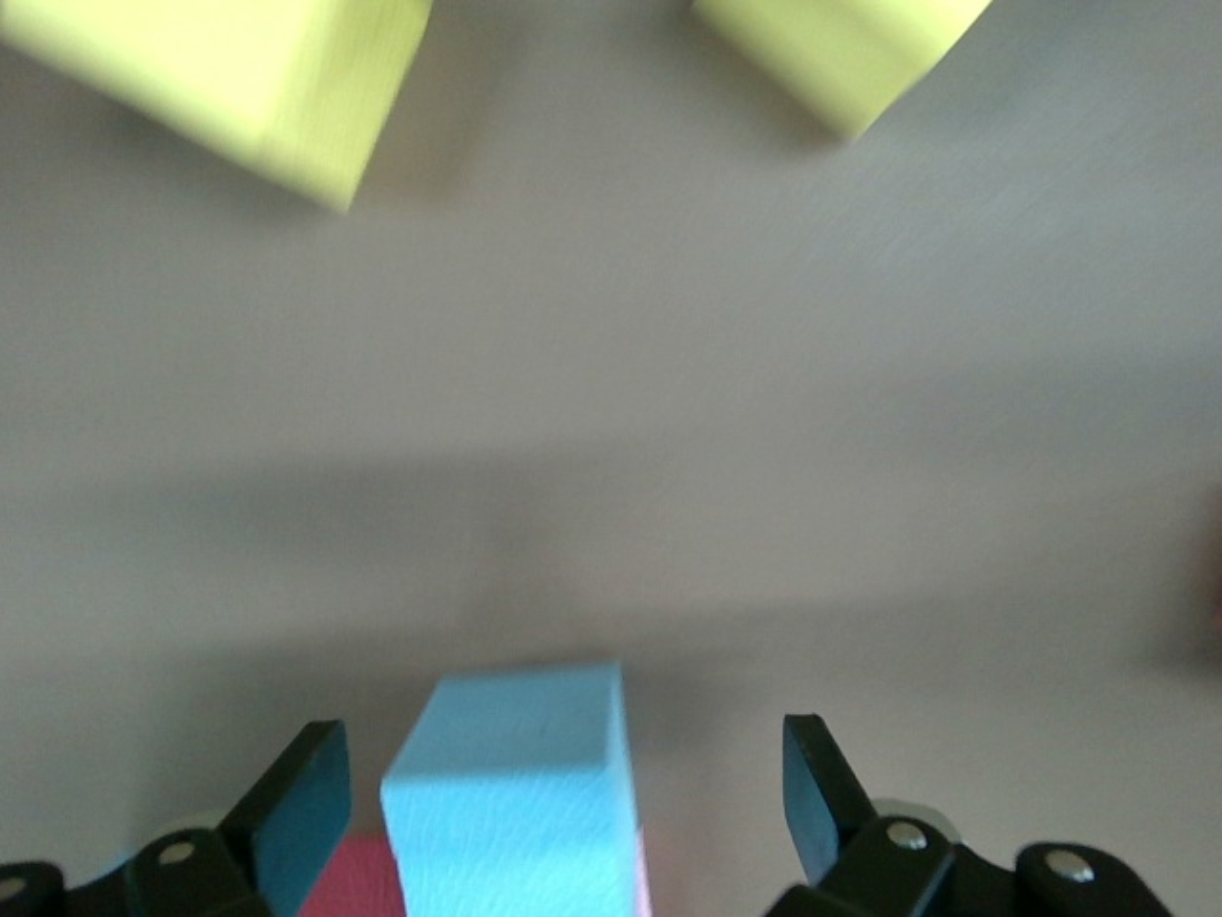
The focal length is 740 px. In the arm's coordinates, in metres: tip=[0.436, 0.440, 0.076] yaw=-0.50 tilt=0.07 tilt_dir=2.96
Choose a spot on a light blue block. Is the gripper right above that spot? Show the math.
Light blue block: pixel (506, 788)
Where the gripper would land: (595, 612)
Offset right in the picture ≈ -0.017 m
Offset up in the picture ≈ -0.024 m
Picture right, in the arm's axes = (cos(yaw), sin(yaw)) = (cos(-0.50), sin(-0.50)) = (0.878, -0.479)
Picture up, in the arm's axes = (-sin(yaw), cos(yaw)) = (0.479, 0.878)
Move = offset right × picture right + offset up × picture up = -0.017 × (0.878, -0.479) + (-0.024) × (0.479, 0.878) = (-0.026, -0.013) m
Target = tip + move = (0.436, 0.440) + (-0.026, -0.013) = (0.410, 0.427) m
Distance to move = √((-0.026)² + (-0.013)²) = 0.029 m
Lined up (within 0.02 m)? 0.029 ≥ 0.02, so no
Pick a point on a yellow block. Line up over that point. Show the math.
Yellow block: pixel (281, 85)
Where the gripper would land: (595, 612)
Offset right in the picture ≈ -0.064 m
Offset up in the picture ≈ 0.143 m
Picture right, in the arm's axes = (cos(yaw), sin(yaw)) = (cos(-0.50), sin(-0.50)) = (0.878, -0.479)
Picture up, in the arm's axes = (-sin(yaw), cos(yaw)) = (0.479, 0.878)
Move = offset right × picture right + offset up × picture up = -0.064 × (0.878, -0.479) + 0.143 × (0.479, 0.878) = (0.012, 0.156) m
Target = tip + move = (0.436, 0.440) + (0.012, 0.156) = (0.448, 0.596) m
Distance to move = √(0.012² + 0.156²) = 0.156 m
Lined up to begin with (within 0.02 m)? 0.156 ≥ 0.02, so no
